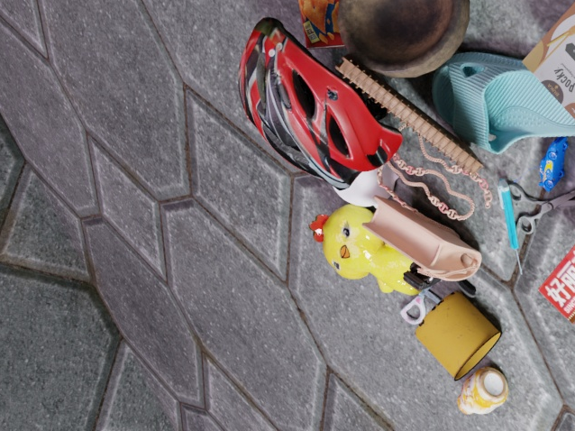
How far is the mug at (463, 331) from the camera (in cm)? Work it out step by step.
Opposite edges: (431, 309), (481, 360)
True size parallel to the image plane: about 10.8 cm
Size in the image = sqrt((481 - 431)^2 + (360 - 309)^2) = 71 px
Focal length: about 830 px
Depth = focal length * true size / size in the image = 830 * 10.8 / 71 = 126.3 cm
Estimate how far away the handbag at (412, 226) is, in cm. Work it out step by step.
Opposite edges: (378, 178), (481, 265)
True size parallel to the image plane: about 19.4 cm
Size in the image = sqrt((481 - 378)^2 + (265 - 178)^2) = 135 px
Depth = focal length * true size / size in the image = 830 * 19.4 / 135 = 119.3 cm
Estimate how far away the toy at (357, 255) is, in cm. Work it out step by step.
Opposite edges: (340, 207), (412, 295)
True size parallel to the image plane: about 18.4 cm
Size in the image = sqrt((412 - 340)^2 + (295 - 207)^2) = 114 px
Depth = focal length * true size / size in the image = 830 * 18.4 / 114 = 134.0 cm
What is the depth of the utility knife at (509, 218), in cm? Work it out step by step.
Opposite edges: (502, 179), (519, 269)
True size parallel to the image plane: about 12.4 cm
Size in the image = sqrt((519 - 502)^2 + (269 - 179)^2) = 92 px
Depth = focal length * true size / size in the image = 830 * 12.4 / 92 = 111.9 cm
